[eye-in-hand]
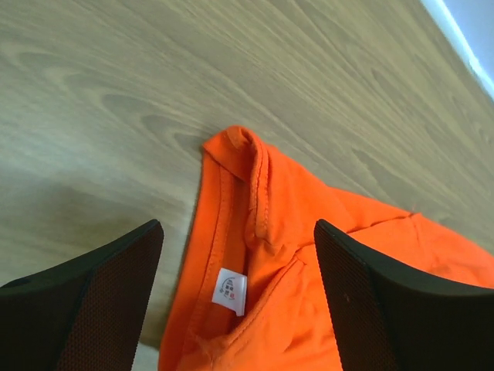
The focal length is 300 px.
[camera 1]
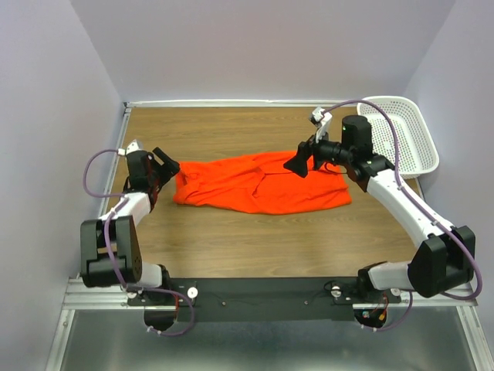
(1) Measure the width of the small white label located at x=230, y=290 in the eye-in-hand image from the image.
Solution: About 0.9 in.
